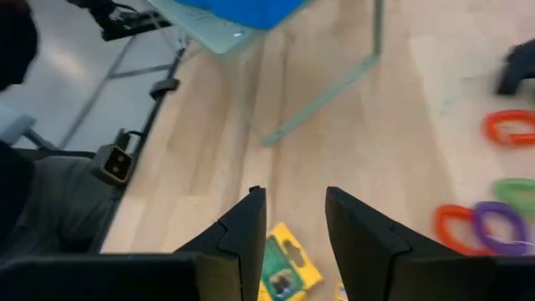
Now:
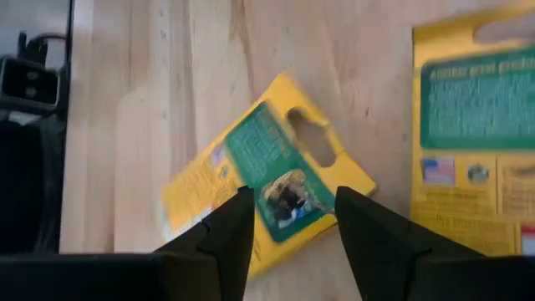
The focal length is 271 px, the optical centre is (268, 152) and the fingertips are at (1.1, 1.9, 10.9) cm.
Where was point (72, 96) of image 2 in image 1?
[134, 177]
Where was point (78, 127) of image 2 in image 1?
[135, 201]
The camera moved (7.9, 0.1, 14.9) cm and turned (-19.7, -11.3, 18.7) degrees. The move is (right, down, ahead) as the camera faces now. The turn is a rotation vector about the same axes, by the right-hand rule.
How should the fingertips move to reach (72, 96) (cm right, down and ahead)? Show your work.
Match in image 1: (134, 177)
Lens distortion: small
With the camera's turn undone = (134, 177) rotated by (19.7, 11.3, -18.7) degrees = (194, 116)
Disparity in x = 194 - 72 = 122 px
Pixels from centre = 194 - 268 = -74 px
Depth = (focal length · move right - pixels from centre · move ahead) / disparity = (271 · 7.9 - (-74) · 14.9) / 122 = (2140.9 - (-1102.6)) / 122 = 3243.5 / 122 = 26.6 cm
Right of the camera ≈ -19.6 cm
Down from the camera ≈ -5.5 cm
From the fingertips = (right, down, depth) - fingertips = (-19.6, -5.5, 26.6) - (1.1, 1.9, 10.9) = (-20.7, -7.4, 15.7) cm
Would the fingertips close on that exact spot? no
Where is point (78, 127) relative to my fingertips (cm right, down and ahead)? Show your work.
Match in image 1: (135, 201)
Lens distortion: small
With the camera's turn undone = (135, 201) rotated by (19.7, 11.3, -18.7) degrees = (204, 137)
Disparity in x = 204 - 78 = 126 px
Pixels from centre = 204 - 268 = -64 px
Depth = (focal length · move right - pixels from centre · move ahead) / disparity = (271 · 7.9 - (-64) · 14.9) / 126 = (2140.9 - (-953.6)) / 126 = 3094.5 / 126 = 24.6 cm
Right of the camera ≈ -17.5 cm
Down from the camera ≈ -2.3 cm
From the fingertips = (right, down, depth) - fingertips = (-17.5, -2.3, 24.6) - (1.1, 1.9, 10.9) = (-18.6, -4.2, 13.7) cm
Would the fingertips close on that exact spot? no
